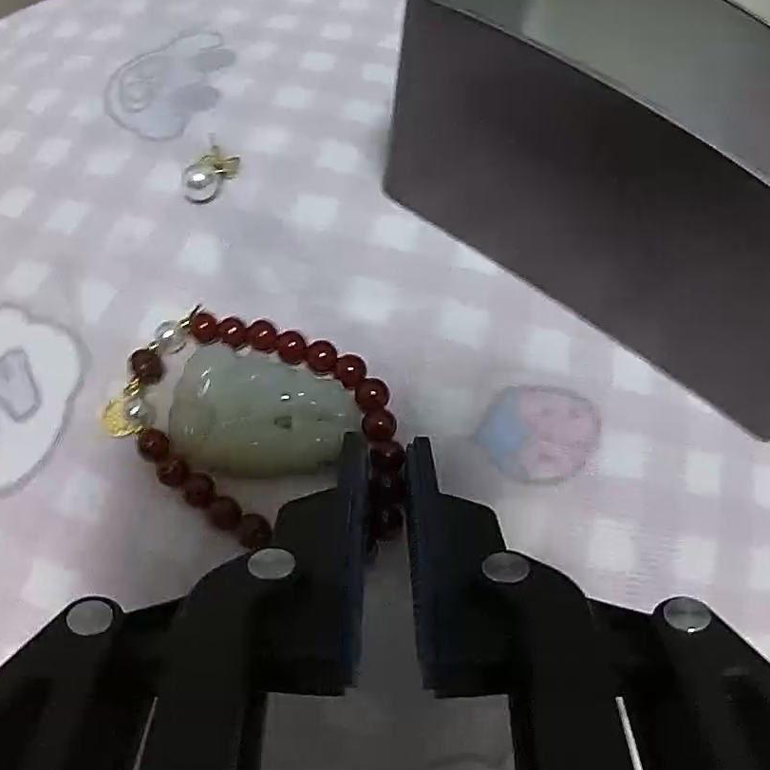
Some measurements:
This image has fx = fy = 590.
longest dimension the pale jade pendant seen at (248, 416)
In cm, please. Number only.
4.0
Next, the distance between the grey metal box seen at (596, 120) and the pale jade pendant seen at (248, 416). In cm, please. Number only.
9.7
depth from camera for the pale jade pendant seen at (248, 416)
In cm, please. Number only.
12.5
